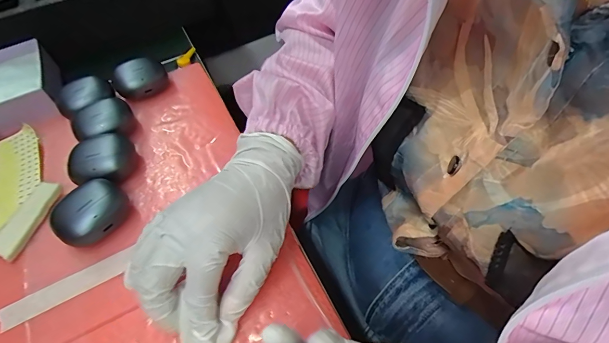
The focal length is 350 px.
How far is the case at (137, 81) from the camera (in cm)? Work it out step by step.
Edges: (112, 80), (168, 80)
Real size ≈ 6.3 cm
Size in the image = 168 - 112 = 56 px
Distance = focal length × real size / size in the image = 350 × 6.3 / 56 = 39.4 cm
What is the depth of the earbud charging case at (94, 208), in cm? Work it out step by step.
Edges: (57, 236), (121, 189)
Real size ≈ 6.6 cm
Size in the image = √((121 - 57)² + (236 - 189)²) = 79 px
Distance = focal length × real size / size in the image = 350 × 6.6 / 79 = 29.2 cm
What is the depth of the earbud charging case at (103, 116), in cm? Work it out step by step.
Edges: (71, 123), (133, 114)
Real size ≈ 6.4 cm
Size in the image = √((133 - 71)² + (123 - 114)²) = 63 px
Distance = focal length × real size / size in the image = 350 × 6.4 / 63 = 35.6 cm
